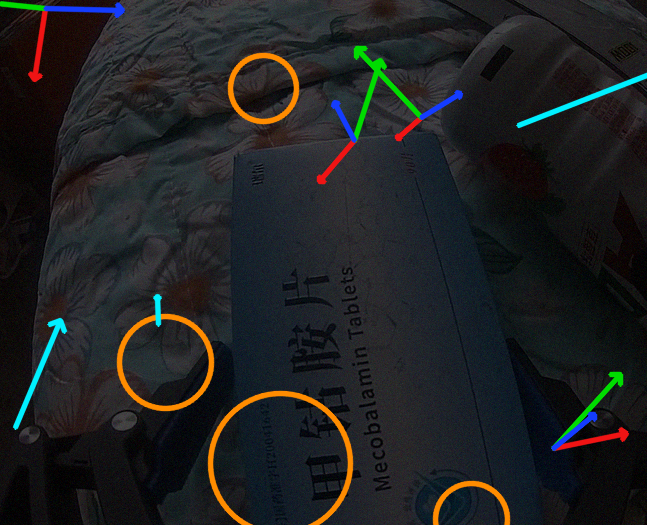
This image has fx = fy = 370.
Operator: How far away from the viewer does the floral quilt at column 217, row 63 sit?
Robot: about 18.6 cm
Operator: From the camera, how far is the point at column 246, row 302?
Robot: about 9.6 cm
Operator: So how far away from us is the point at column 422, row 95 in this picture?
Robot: about 17.4 cm
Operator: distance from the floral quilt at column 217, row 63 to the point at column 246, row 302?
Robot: about 15.8 cm
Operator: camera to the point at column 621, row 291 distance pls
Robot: about 10.0 cm
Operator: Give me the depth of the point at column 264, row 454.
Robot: about 7.8 cm
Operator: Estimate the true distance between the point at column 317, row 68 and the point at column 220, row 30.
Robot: about 8.1 cm
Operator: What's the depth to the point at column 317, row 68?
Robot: about 17.7 cm
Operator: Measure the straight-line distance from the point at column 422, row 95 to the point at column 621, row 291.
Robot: about 13.4 cm
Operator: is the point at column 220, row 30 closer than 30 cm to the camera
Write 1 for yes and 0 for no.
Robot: 1
